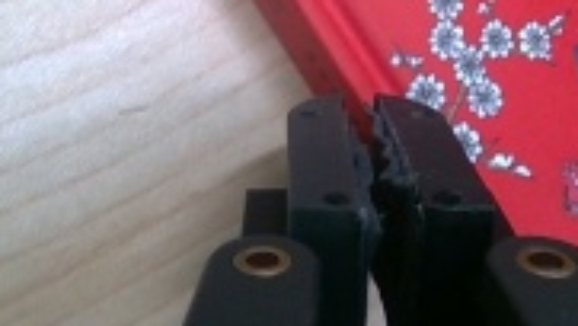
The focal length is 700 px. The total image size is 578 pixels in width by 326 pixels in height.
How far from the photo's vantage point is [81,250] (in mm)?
98

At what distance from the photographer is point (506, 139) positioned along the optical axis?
0.105 metres

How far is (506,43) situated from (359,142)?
0.034m

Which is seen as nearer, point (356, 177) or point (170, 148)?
point (356, 177)

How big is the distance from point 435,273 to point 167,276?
0.044 meters

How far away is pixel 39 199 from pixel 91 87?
0.018 meters

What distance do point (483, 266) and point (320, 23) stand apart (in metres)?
0.042

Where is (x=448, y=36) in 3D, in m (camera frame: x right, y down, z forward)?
(0.024, -0.019, 0.104)

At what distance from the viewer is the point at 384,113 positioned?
91mm

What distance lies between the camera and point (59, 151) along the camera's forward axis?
9.9 centimetres

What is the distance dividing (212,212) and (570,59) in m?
0.064

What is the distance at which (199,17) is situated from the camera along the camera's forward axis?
0.111 meters

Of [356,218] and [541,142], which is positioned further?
[541,142]

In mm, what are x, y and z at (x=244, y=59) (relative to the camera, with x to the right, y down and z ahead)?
(-7, -17, 113)

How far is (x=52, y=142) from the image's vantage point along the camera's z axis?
0.323 ft

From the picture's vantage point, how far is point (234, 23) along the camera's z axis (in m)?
0.113

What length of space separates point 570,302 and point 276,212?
36mm

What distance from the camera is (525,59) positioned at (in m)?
0.110

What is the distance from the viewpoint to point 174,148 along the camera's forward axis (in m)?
0.105

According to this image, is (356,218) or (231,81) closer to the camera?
(356,218)

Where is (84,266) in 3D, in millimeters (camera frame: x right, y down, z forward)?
(-29, 14, 97)
